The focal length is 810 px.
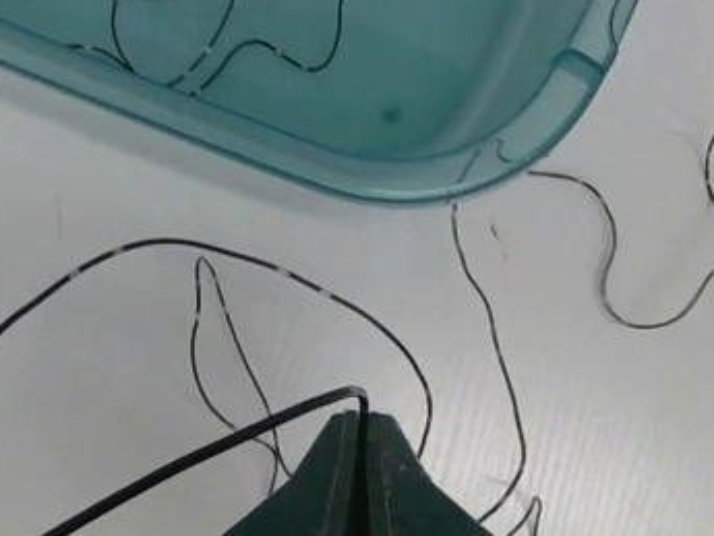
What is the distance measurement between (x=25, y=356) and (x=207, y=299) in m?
0.079

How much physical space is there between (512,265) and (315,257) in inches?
3.34

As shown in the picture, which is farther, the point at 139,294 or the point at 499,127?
the point at 139,294

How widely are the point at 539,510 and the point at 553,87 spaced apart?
0.567ft

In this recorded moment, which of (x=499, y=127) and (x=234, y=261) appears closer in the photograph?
(x=499, y=127)

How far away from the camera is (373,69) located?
36.2 cm

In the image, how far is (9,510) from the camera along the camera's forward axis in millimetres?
327

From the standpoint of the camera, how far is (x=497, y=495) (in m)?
0.336

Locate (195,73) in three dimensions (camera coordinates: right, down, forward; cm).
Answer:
(-6.9, -8.3, 35.7)

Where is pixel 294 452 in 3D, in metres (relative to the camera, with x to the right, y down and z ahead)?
(-0.026, 0.077, 0.335)

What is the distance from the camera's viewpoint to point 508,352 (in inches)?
13.62

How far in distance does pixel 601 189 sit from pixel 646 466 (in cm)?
12.2

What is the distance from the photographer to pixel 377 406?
339 mm

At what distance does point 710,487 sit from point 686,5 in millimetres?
217

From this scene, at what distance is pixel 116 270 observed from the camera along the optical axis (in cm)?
34.4

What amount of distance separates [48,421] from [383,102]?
0.196 meters

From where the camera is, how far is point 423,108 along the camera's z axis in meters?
0.361

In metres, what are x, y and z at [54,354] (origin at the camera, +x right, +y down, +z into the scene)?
(-0.126, 0.036, 0.337)

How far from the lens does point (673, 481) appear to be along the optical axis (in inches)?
13.39

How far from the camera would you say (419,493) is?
0.331ft

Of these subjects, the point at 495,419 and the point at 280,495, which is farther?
the point at 495,419

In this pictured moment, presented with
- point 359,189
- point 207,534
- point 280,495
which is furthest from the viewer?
point 207,534

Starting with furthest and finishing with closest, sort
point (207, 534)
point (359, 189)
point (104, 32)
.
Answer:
point (104, 32) → point (207, 534) → point (359, 189)
